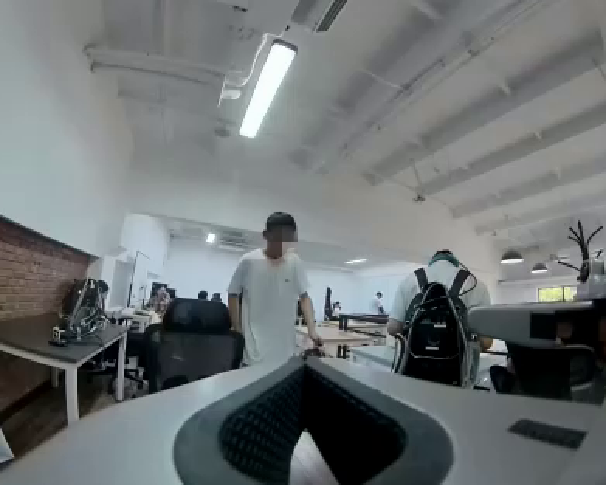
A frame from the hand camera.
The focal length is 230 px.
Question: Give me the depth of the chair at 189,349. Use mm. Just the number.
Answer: 1052

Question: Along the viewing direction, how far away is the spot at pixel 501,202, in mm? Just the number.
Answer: 4236

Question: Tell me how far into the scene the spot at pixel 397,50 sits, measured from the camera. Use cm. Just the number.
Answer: 177.8

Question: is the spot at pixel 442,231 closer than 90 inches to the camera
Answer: nope

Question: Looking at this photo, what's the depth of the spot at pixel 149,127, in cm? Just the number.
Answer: 249.0

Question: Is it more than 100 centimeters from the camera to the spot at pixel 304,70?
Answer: yep

